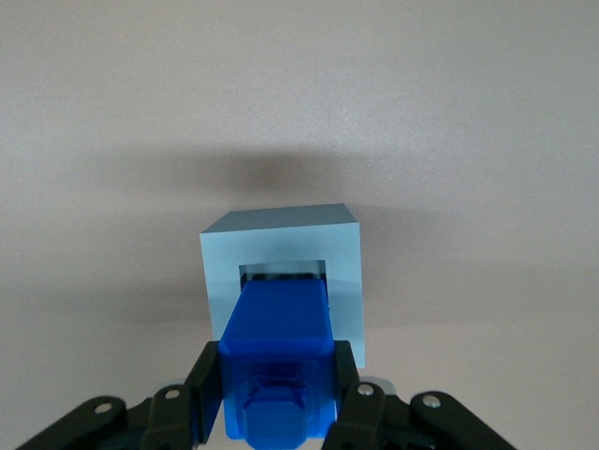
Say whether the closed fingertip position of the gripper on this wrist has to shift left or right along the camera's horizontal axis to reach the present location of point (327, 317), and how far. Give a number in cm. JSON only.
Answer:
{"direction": "right", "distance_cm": 2.0}

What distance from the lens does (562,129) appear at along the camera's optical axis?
0.27m

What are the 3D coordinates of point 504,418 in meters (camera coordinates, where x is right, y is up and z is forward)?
(0.175, -0.167, 0.310)

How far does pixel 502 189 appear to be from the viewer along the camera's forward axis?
10.88 inches

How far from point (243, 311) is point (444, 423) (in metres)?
0.10

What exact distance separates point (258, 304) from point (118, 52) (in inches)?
8.41

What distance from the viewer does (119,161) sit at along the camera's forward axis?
0.27 meters

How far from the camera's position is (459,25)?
256 mm

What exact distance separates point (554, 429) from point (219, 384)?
32.5 centimetres

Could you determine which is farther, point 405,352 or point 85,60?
point 405,352

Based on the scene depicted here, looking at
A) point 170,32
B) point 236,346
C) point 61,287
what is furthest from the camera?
point 61,287

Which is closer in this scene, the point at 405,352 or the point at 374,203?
the point at 374,203

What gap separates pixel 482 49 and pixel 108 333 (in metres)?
0.36

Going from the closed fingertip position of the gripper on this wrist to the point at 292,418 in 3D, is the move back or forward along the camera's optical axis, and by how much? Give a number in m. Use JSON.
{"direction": "back", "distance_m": 0.025}

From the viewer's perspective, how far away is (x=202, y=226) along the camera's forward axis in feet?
0.92

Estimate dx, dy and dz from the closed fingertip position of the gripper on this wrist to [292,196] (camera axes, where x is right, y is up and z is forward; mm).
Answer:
(1, 76, 122)

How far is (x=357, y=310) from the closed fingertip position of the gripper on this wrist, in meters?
0.07

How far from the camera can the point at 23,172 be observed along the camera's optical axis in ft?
0.90

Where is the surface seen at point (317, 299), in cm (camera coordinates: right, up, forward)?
(0.7, -3.7, 18.2)

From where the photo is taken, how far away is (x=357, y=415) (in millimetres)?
93

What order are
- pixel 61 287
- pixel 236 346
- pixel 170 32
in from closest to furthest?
1. pixel 236 346
2. pixel 170 32
3. pixel 61 287

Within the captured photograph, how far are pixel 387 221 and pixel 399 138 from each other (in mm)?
63

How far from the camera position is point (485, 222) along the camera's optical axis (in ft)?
0.92

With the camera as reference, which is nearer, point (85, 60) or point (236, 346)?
point (236, 346)

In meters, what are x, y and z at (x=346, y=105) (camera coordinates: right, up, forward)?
(0.032, 0.088, 0.265)

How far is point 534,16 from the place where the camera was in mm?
256

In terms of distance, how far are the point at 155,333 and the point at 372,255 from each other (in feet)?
0.61
